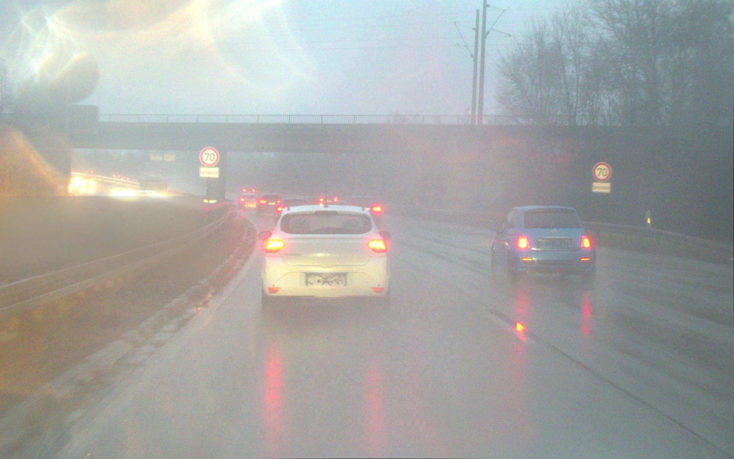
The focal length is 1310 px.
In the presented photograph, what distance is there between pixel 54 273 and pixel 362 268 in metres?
3.77

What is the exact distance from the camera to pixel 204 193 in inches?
1979

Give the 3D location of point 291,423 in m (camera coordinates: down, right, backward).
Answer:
(2.43, -0.91, -16.20)

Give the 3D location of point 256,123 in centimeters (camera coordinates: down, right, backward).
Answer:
(-387, -415, -5032)

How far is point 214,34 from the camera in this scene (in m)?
49.8

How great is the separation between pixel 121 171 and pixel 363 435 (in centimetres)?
3539

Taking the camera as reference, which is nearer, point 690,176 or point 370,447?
point 370,447

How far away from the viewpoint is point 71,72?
16.4 meters

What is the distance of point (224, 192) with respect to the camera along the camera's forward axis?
1981 inches

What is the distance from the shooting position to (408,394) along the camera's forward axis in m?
16.3

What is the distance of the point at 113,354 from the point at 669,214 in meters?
40.0

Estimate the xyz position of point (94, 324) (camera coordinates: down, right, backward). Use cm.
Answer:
(116, -315, -1526)

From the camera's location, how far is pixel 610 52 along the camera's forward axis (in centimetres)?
4994

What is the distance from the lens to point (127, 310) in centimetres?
1675

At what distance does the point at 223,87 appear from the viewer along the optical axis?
164ft

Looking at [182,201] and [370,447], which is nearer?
[370,447]

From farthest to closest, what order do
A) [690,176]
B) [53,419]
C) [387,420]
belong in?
[690,176]
[387,420]
[53,419]

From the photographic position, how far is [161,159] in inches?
1970

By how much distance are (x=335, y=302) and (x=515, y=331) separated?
7932mm

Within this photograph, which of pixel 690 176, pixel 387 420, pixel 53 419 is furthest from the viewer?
pixel 690 176

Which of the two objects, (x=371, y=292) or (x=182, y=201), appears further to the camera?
(x=182, y=201)

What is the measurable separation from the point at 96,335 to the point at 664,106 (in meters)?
38.6

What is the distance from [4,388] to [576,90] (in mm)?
42102
